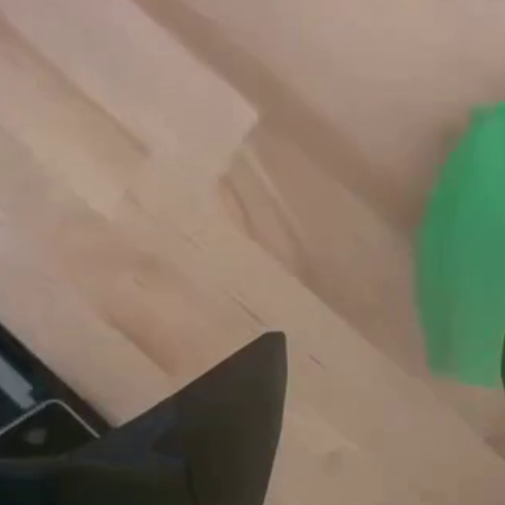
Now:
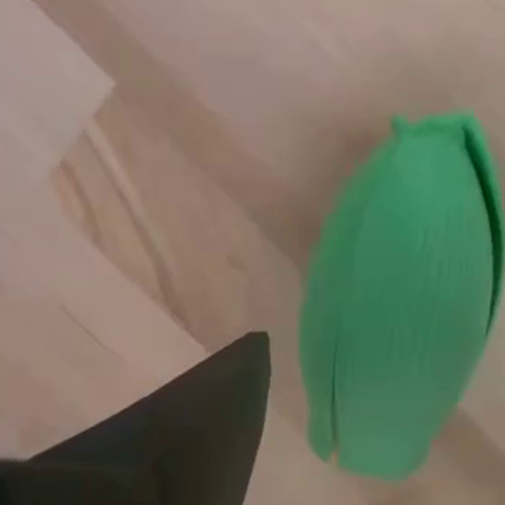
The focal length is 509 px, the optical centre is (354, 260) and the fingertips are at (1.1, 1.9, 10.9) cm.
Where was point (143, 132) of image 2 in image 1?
[281, 145]
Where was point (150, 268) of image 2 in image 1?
[292, 250]
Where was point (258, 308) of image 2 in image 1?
[377, 275]
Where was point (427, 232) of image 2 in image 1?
[504, 191]
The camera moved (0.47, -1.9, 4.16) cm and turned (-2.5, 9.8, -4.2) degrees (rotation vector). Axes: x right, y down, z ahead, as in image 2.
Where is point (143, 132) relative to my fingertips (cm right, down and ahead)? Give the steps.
Same point in image 1: (281, 145)
Lens distortion: small
Without the rotation = (281, 145) rotated by (2.5, -9.8, 4.2) degrees = (198, 108)
Shift in x = 198 - 143 = 55 px
Pixels from centre = 198 - 354 = -156 px
Depth = (focal length * move right - pixels from centre * move ahead) / shift = (509 * 0.47 - (-156) * 4.16) / 55 = (239.23 - (-648.96)) / 55 = 888.19 / 55 = 16.1 cm
Right of the camera = (x - centre x) * depth / focal length = (143 - 354) * 16.1 / 509 = -6.7 cm
Down from the camera = (y - centre y) * depth / focal length = (132 - 260) * 16.1 / 509 = -4.0 cm
From the fingertips = (right, down, depth) - fingertips = (-6.7, -4.0, 16.1) - (1.1, 1.9, 10.9) = (-7.8, -5.9, 5.2) cm
Would the fingertips close on that exact spot? no
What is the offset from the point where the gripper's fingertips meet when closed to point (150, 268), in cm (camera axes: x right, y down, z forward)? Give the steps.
Same point in image 1: (292, 250)
Lens distortion: small
Without the rotation = (292, 250) rotated by (2.5, -9.8, 4.2) degrees = (202, 219)
Shift in x = 202 - 150 = 52 px
Pixels from centre = 202 - 354 = -152 px
Depth = (focal length * move right - pixels from centre * move ahead) / shift = (509 * 0.47 - (-152) * 4.16) / 52 = (239.23 - (-632.32)) / 52 = 871.55 / 52 = 16.8 cm
Right of the camera = (x - centre x) * depth / focal length = (150 - 354) * 16.8 / 509 = -6.7 cm
Down from the camera = (y - centre y) * depth / focal length = (268 - 260) * 16.8 / 509 = 0.3 cm
From the fingertips = (right, down, depth) - fingertips = (-6.7, 0.3, 16.8) - (1.1, 1.9, 10.9) = (-7.8, -1.6, 5.9) cm
Would the fingertips close on that exact spot? no
